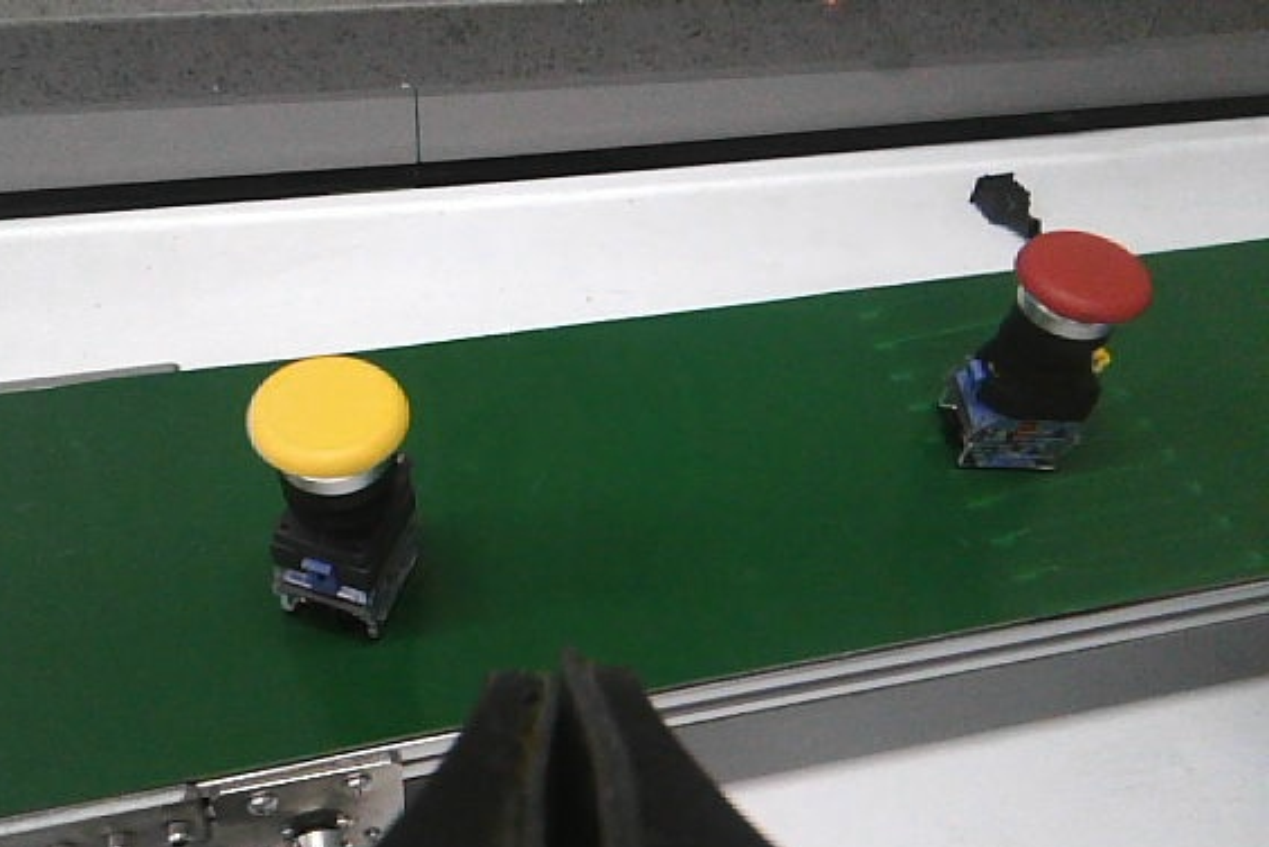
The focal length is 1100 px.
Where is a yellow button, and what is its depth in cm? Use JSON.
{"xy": [329, 416], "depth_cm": 25.7}
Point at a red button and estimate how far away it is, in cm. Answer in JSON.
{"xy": [1081, 275], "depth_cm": 30.5}
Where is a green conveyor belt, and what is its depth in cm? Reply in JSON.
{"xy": [697, 495], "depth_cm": 34.7}
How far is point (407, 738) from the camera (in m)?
0.29
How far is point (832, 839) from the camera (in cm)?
35.0
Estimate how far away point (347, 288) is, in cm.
50.2
